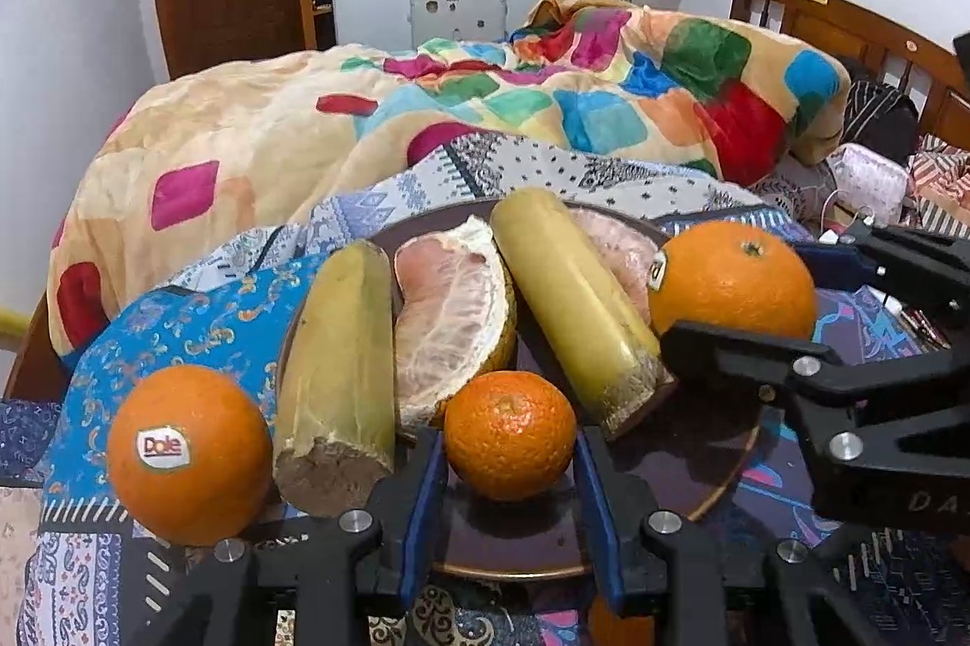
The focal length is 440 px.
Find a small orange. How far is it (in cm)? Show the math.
Location: (510, 424)
Endpoints: (444, 436), (575, 436)
Apparent size = 575 - 444 = 131 px
Actual size ≈ 3.4 cm
Depth = focal length * actual size / apparent size = 440 * 3.4 / 131 = 11.4 cm
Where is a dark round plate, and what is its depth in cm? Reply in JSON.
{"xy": [690, 449], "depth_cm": 13.5}
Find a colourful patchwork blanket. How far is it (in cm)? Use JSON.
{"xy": [223, 150], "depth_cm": 38.8}
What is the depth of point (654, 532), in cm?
7.3
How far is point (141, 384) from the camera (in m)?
0.11
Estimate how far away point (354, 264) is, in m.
0.16
